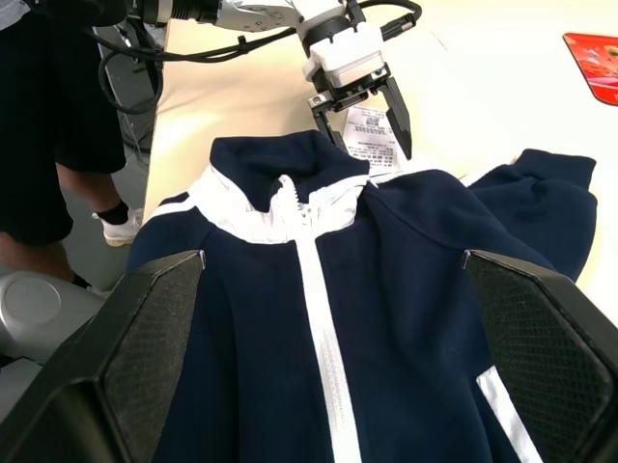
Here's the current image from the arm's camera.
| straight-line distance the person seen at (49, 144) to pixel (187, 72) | 385 millimeters |
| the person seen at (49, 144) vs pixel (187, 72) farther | the person seen at (49, 144) |
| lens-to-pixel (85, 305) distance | 436 millimeters |
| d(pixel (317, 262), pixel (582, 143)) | 338 millimeters |
